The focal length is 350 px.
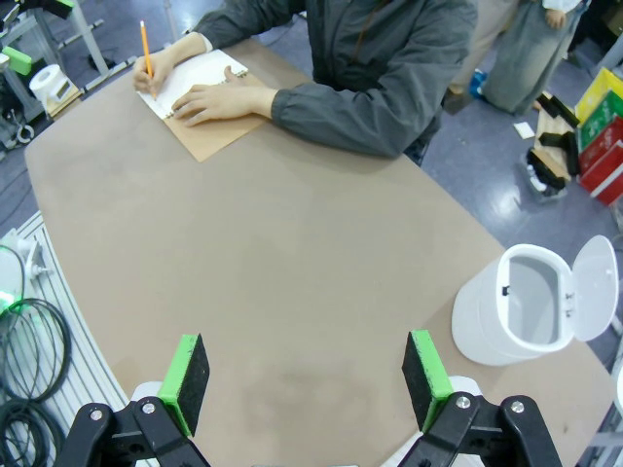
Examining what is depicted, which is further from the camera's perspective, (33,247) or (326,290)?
(33,247)

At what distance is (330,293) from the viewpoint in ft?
1.626

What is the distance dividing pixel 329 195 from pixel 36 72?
96.16 inches

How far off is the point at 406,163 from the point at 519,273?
27.2 cm

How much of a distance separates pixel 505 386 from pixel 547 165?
1604 millimetres

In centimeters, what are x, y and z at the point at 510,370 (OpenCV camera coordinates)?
(30.0, 19.5, 45.0)

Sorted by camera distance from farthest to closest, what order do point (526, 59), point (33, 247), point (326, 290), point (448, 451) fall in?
point (526, 59), point (33, 247), point (326, 290), point (448, 451)

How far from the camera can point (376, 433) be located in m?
0.416

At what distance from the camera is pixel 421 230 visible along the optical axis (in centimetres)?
54.1

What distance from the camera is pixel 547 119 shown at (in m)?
1.890

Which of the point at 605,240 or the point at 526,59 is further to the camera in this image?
the point at 526,59

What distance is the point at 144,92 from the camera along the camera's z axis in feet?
2.117

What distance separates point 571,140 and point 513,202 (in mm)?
736

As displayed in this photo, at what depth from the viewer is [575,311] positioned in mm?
342

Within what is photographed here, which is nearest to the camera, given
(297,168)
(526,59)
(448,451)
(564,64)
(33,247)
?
(448,451)

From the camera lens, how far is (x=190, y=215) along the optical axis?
54.1 cm

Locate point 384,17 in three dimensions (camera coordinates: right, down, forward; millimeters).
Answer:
(130, -398, 536)

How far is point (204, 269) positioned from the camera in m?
0.505

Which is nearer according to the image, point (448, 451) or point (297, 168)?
point (448, 451)

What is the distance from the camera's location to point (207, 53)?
2.327 ft

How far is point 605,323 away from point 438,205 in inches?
13.47

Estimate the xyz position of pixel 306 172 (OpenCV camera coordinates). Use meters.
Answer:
(-0.008, -0.113, 0.579)

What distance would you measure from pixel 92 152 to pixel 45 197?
0.437ft
